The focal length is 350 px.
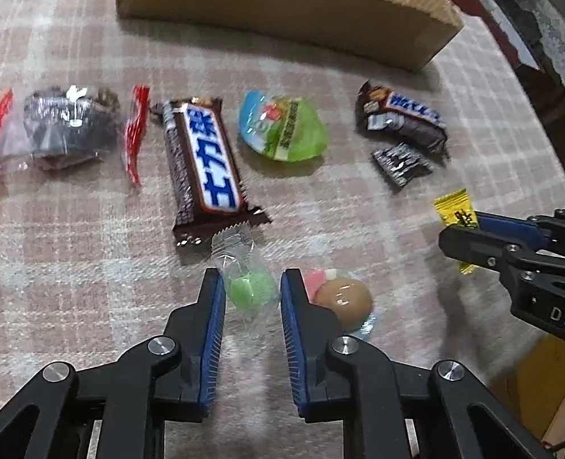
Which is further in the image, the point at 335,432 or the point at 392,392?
the point at 335,432

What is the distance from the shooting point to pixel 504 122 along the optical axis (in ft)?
1.039

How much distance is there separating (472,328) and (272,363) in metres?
0.144

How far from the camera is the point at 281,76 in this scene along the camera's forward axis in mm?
206

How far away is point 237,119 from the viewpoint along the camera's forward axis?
18.4 centimetres

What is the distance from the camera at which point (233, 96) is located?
18.7 centimetres

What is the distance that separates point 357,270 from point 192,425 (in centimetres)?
11.3

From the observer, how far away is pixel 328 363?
0.262 feet

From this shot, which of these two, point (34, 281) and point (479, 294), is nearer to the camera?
point (34, 281)

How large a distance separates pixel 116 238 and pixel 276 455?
12.3cm

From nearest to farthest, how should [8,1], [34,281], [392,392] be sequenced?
1. [392,392]
2. [34,281]
3. [8,1]

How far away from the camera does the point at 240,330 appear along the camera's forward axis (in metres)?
0.151

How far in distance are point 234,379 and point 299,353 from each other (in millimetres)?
74

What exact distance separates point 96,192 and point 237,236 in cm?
6.8

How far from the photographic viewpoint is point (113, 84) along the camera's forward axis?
0.523ft

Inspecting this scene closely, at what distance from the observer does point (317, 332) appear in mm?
90

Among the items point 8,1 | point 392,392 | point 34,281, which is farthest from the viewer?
point 8,1

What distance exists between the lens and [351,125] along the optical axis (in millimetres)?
216

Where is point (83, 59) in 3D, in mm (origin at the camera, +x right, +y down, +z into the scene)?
(-111, -93, 155)

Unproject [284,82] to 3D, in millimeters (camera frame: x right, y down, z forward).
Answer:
(2, -92, 205)

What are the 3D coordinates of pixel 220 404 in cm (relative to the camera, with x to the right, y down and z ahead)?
(-2.5, 7.7, 13.7)

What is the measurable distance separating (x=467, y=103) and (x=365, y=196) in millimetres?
192

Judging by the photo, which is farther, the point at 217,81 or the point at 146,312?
the point at 217,81
